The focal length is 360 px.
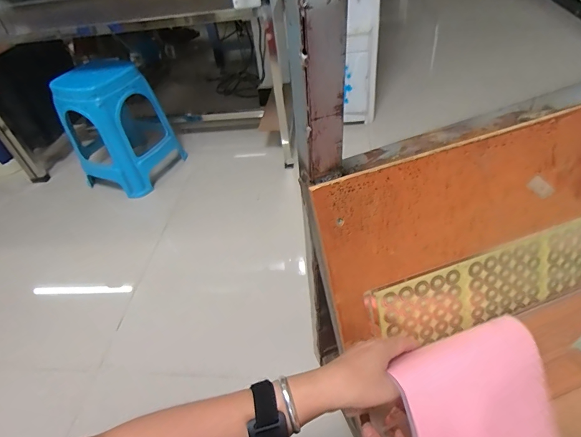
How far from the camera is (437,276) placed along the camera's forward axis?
0.46m

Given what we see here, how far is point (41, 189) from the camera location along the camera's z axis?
1628mm

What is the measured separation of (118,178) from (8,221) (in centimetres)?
60.3

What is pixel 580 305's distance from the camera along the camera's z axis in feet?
1.68

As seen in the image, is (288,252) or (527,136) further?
(288,252)

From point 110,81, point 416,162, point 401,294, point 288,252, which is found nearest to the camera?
point 416,162

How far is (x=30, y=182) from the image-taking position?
64.62 inches

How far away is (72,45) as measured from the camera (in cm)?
203.8

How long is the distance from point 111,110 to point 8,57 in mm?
554

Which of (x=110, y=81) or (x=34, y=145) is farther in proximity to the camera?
(x=34, y=145)

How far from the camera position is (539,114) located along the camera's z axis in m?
0.46

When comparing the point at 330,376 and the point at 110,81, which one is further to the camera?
the point at 110,81

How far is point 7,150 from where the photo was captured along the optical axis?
1.63m

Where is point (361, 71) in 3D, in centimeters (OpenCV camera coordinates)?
(30.6, -63.4, 155.9)

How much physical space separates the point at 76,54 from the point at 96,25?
0.96 metres

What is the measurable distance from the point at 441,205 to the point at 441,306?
13.8cm

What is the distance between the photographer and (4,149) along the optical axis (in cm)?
162.3

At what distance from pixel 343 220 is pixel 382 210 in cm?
4.9

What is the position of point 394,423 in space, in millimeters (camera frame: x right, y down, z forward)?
(138, 272, 480)

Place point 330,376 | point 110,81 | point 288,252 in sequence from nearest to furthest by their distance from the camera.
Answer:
point 330,376, point 110,81, point 288,252

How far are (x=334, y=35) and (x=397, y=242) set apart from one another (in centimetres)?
24.2

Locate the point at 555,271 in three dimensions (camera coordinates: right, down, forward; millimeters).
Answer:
(373, 75, 508)

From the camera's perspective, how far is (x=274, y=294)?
2.15 meters
